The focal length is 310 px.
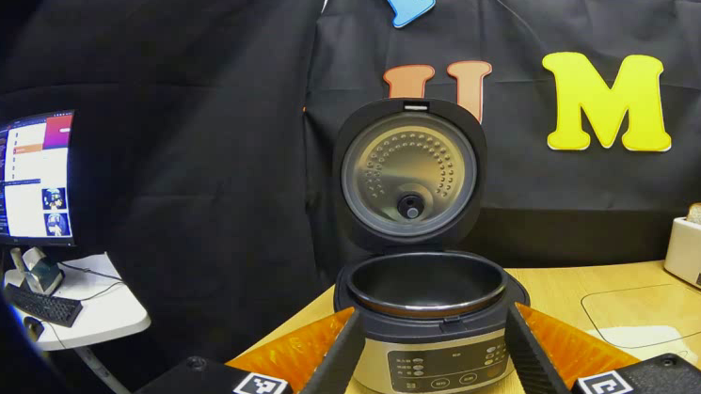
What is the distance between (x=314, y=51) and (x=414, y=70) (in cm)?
37.5

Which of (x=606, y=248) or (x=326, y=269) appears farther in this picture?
(x=326, y=269)

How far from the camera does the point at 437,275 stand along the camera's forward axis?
1.314 ft

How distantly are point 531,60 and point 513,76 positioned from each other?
0.230 ft

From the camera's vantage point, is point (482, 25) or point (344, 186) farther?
point (482, 25)

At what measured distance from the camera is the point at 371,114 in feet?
1.184

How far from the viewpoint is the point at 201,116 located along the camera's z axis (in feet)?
2.475

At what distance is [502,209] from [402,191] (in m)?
0.368

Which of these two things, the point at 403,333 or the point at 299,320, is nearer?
the point at 403,333

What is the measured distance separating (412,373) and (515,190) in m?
0.562

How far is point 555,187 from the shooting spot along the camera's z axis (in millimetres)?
570

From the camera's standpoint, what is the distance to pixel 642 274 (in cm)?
42.3

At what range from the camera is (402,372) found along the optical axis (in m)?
0.230

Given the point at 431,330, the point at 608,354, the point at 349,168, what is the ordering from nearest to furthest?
the point at 608,354, the point at 431,330, the point at 349,168

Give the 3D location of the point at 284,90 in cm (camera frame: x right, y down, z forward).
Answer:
(-22.6, -36.7, 87.6)

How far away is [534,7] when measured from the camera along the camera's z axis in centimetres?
53.2

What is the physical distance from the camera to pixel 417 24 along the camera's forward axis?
0.757 metres

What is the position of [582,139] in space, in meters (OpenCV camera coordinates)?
(0.524, -0.153, 0.519)

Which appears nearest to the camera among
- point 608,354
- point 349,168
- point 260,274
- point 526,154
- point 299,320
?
point 608,354

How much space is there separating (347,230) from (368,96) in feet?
1.848

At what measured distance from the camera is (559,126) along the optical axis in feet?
1.807

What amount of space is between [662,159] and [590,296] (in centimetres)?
41.5

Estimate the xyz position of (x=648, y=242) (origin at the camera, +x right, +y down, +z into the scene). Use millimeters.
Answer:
(722, 146, 455)
